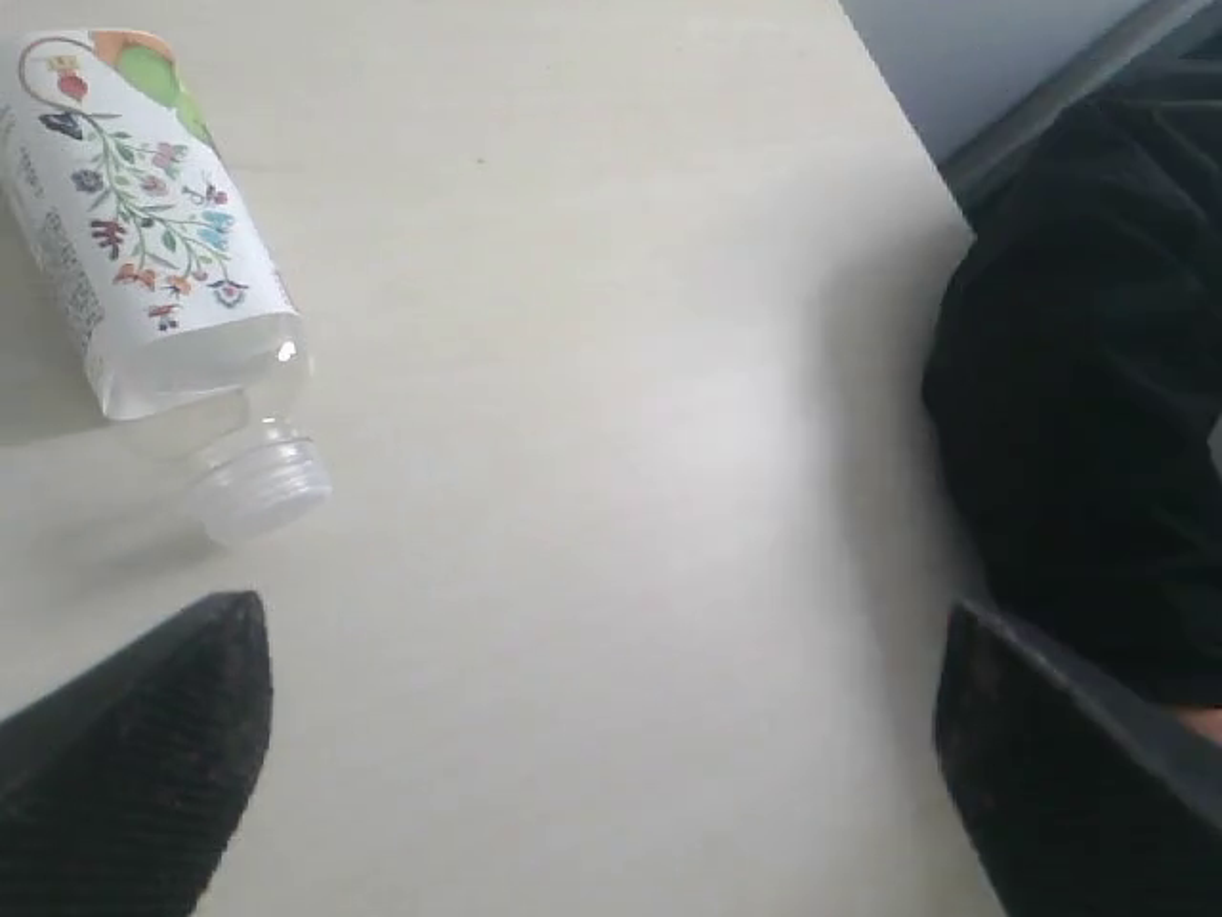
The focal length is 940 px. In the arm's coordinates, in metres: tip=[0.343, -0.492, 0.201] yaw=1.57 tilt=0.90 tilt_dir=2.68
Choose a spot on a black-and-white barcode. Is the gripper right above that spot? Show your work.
Black-and-white barcode: at (73, 291)
Going straight down, the gripper lands at: (266, 772)
Offset right in the image ≈ -0.082 m
Offset up in the image ≈ 0.130 m
Image right, in the arm's axes = (cos(yaw), sin(yaw)) = (cos(1.57), sin(1.57)) = (0.001, 1.000)
Image up, in the arm's axes = (-sin(yaw), cos(yaw)) = (-1.000, 0.001)
Move = offset right * image right + offset up * image up = -0.082 * (0.001, 1.000) + 0.130 * (-1.000, 0.001) = (-0.130, -0.082) m
Goal = tip + move = (0.343, -0.492) + (-0.130, -0.082) = (0.213, -0.574) m
Distance to move = sqrt((-0.130)^2 + (-0.082)^2) = 0.154 m
Lined up (within 0.02 m)? 0.154 >= 0.02, so no
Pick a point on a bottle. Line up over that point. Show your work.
Bottle: at (167, 287)
Going straight down, the gripper lands at: (266, 772)
Offset right in the image ≈ -0.058 m
Offset up in the image ≈ 0.130 m
Image right, in the arm's axes = (cos(yaw), sin(yaw)) = (cos(1.57), sin(1.57)) = (0.001, 1.000)
Image up, in the arm's axes = (-sin(yaw), cos(yaw)) = (-1.000, 0.001)
Move = offset right * image right + offset up * image up = -0.058 * (0.001, 1.000) + 0.130 * (-1.000, 0.001) = (-0.130, -0.058) m
Goal = tip + move = (0.343, -0.492) + (-0.130, -0.058) = (0.213, -0.550) m
Distance to move = sqrt((-0.130)^2 + (-0.058)^2) = 0.142 m
Lined up to begin with (within 0.02 m)? 0.142 >= 0.02, so no
